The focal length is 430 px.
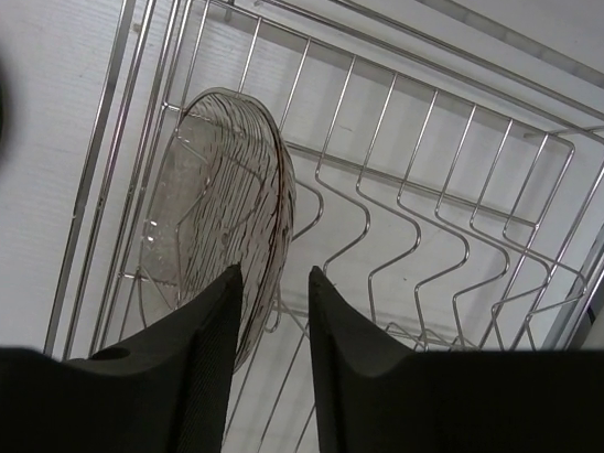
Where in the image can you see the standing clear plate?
(215, 222)

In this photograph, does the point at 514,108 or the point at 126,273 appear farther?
the point at 514,108

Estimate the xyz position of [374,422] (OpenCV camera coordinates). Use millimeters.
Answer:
(8, 21, 46)

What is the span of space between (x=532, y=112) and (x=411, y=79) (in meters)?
0.101

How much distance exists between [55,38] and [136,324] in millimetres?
193

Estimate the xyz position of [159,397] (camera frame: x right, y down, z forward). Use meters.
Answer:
(-0.018, 0.022, 0.055)

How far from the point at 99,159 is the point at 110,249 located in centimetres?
6.1

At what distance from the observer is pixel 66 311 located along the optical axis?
29.5cm

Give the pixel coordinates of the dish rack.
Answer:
(457,212)

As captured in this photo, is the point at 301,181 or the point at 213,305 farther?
the point at 301,181

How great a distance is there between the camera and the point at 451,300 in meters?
0.358

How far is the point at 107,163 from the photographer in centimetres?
27.2

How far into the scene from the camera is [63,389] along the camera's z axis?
3.8 centimetres

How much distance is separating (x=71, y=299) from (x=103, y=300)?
0.071ft

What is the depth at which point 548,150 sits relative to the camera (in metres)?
0.335

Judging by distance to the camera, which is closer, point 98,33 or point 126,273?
point 98,33

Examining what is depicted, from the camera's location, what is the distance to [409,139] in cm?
30.8

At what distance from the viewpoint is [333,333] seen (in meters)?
0.088

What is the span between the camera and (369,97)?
0.293 meters
